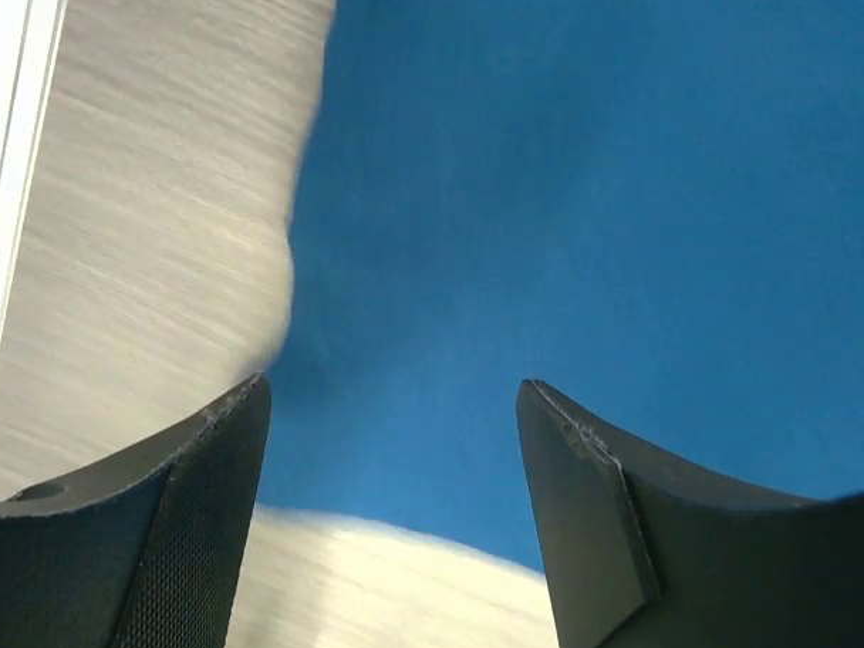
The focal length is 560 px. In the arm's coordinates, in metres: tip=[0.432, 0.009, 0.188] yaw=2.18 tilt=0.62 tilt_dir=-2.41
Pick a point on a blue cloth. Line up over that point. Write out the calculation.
Blue cloth: pixel (584, 184)
Where the gripper would land: (427, 271)
Error right in the picture ~ 0.083 m
Error up in the picture ~ 0.049 m
Picture right, in the arm's axes = (cos(yaw), sin(yaw)) = (cos(2.18), sin(2.18)) = (-0.572, 0.820)
Picture up, in the arm's axes = (-sin(yaw), cos(yaw)) = (-0.820, -0.572)
Move = error right * picture right + error up * picture up = 0.083 * (-0.572, 0.820) + 0.049 * (-0.820, -0.572) = (-0.088, 0.040) m
New position = tip + move = (0.432, 0.009) + (-0.088, 0.040) = (0.344, 0.049) m
Length of the move = sqrt((-0.088)**2 + 0.040**2) = 0.097 m
Already lined up (within 0.02 m)? 0.097 >= 0.02, so no
